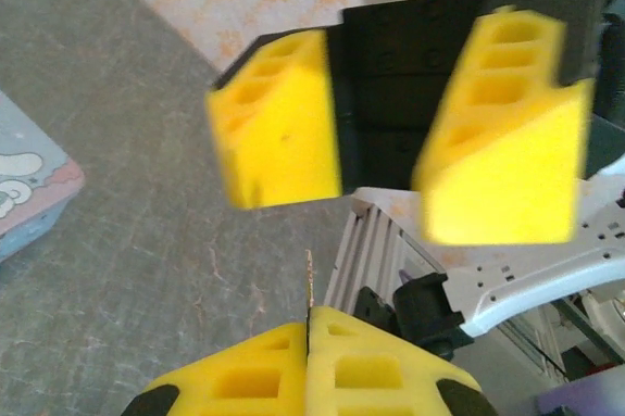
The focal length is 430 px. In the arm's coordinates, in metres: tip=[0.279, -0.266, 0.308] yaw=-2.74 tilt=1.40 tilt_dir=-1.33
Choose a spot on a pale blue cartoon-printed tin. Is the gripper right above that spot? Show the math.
Pale blue cartoon-printed tin: at (19, 178)
Spot straight below the gripper: (307, 331)
Error right in the image ≈ -0.088 m
Error up in the image ≈ 0.183 m
Image right, in the arm's axes = (cos(yaw), sin(yaw)) = (cos(-2.74), sin(-2.74)) = (-0.920, -0.391)
Image up, in the arm's axes = (-sin(yaw), cos(yaw)) = (0.391, -0.920)
Move = error right · image right + error up · image up = -0.088 · (-0.920, -0.391) + 0.183 · (0.391, -0.920) = (0.153, -0.134) m
Target = tip + move = (0.279, -0.266) + (0.153, -0.134) = (0.432, -0.400) m
Distance to move = √(0.153² + (-0.134)²) = 0.203 m
Lined up (within 0.02 m)? 0.203 ≥ 0.02, so no
